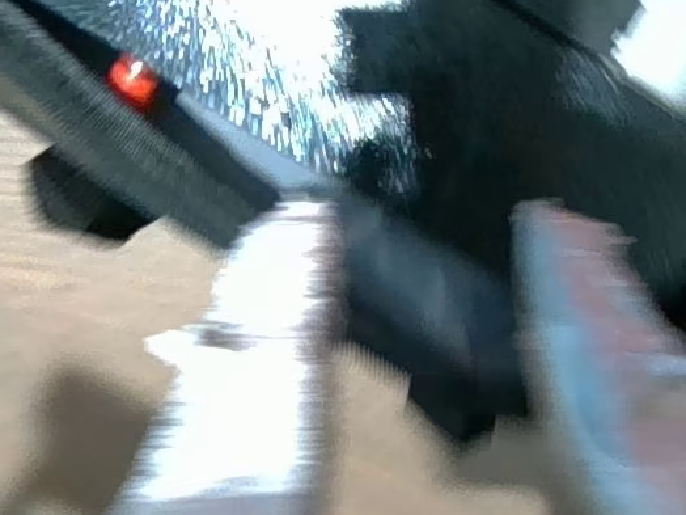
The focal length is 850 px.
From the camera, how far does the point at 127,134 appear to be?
257 millimetres

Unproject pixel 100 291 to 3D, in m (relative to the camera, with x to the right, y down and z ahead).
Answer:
(-0.128, 0.018, 0.442)

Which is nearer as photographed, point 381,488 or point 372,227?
point 372,227

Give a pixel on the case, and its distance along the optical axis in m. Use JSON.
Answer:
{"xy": [197, 1], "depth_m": 0.253}

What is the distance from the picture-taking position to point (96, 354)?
452 millimetres

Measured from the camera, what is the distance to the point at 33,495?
478 millimetres

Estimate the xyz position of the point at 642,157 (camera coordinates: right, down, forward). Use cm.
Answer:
(9.2, -3.0, 25.7)

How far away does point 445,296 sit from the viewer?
0.273 meters

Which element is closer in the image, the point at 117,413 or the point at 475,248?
the point at 475,248

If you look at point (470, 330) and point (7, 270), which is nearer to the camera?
point (470, 330)

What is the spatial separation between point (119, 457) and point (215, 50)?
0.288 meters

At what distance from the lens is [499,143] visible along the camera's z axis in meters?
0.258

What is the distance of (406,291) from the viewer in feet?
0.895

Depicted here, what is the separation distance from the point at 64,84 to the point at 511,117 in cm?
13.5

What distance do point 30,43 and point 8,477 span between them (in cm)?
30.9

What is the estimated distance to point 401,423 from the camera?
1.502 ft

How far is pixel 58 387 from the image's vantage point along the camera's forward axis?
1.505 ft

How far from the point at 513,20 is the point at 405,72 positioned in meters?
0.035
